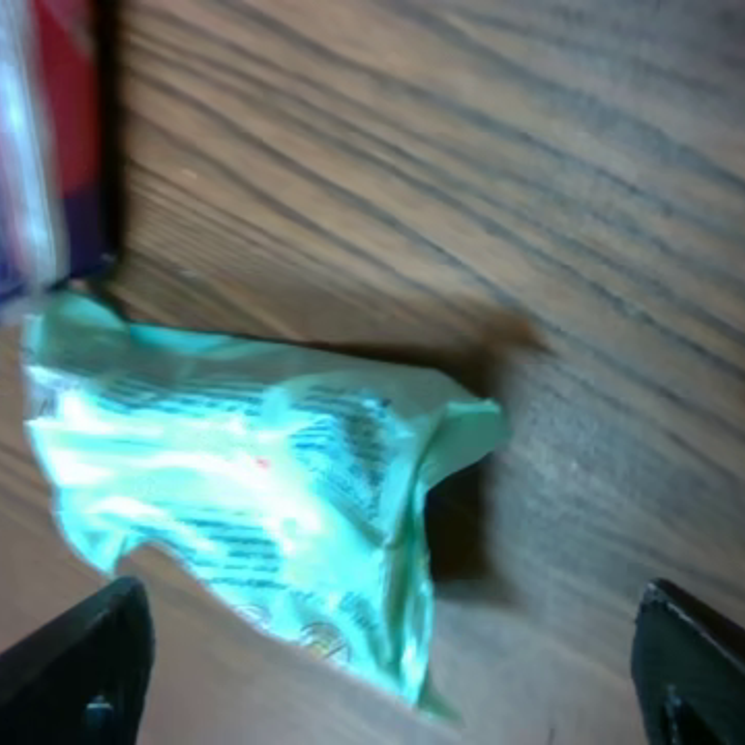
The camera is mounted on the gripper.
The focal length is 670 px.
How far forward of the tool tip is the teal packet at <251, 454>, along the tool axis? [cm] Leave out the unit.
4

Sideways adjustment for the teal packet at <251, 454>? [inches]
1 to the left

